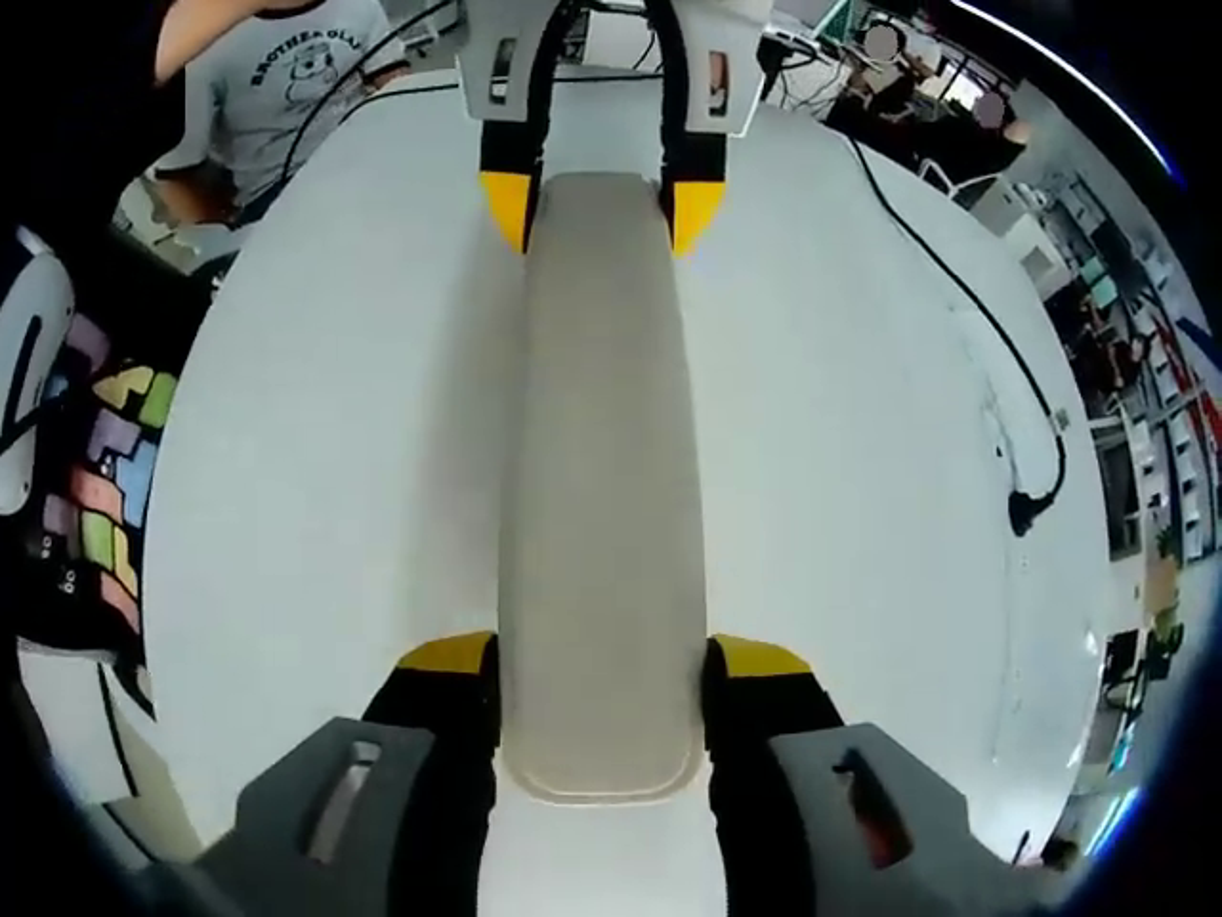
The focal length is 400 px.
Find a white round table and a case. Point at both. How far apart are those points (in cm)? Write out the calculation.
White round table: pixel (862, 497), depth ≈ 17.0 cm
Case: pixel (598, 478), depth ≈ 10.1 cm
Difference in the image plane ≈ 13.0 cm
Depth difference = 17.0 - 10.1 = 6.9 cm
Total distance = sqrt(difference in the image plane^2 + depth difference^2) = sqrt(13.0^2 + 6.9^2) = 14.7 cm
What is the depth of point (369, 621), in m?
0.13
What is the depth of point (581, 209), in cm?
13.8
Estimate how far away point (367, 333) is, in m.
0.16
